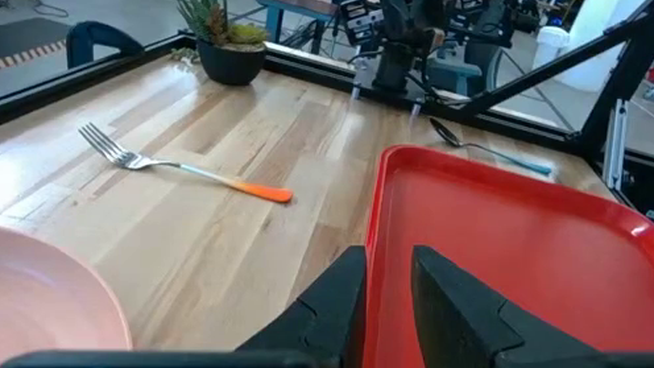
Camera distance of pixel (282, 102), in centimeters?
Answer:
64.4
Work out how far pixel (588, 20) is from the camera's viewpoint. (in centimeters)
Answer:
384.9
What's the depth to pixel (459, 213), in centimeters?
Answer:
46.5
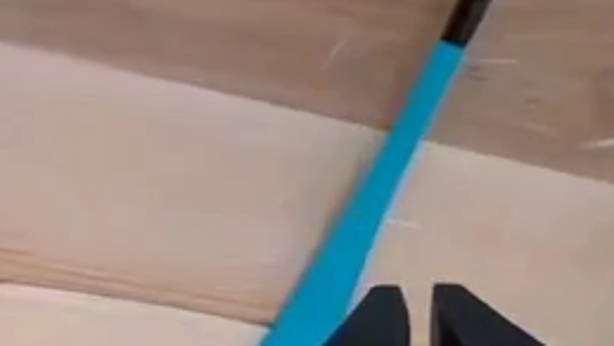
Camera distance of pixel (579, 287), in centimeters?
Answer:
16.8
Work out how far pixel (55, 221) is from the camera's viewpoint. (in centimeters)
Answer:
15.3
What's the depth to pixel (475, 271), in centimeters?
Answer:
16.4
